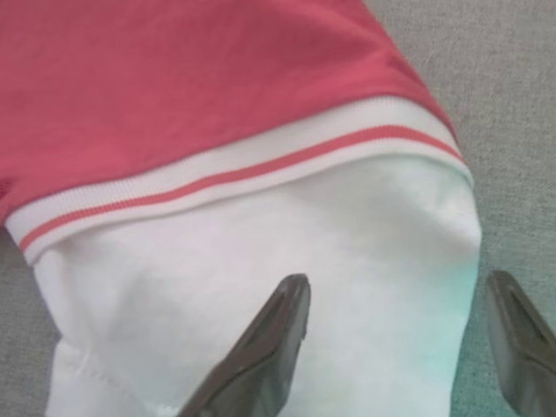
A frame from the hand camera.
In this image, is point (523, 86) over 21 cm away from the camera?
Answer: no
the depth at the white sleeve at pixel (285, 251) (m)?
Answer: 0.134
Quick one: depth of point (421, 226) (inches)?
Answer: 4.6
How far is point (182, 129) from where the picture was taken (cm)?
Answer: 15.7
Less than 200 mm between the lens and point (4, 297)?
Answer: yes
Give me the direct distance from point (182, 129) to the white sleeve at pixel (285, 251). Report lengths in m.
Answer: 0.055
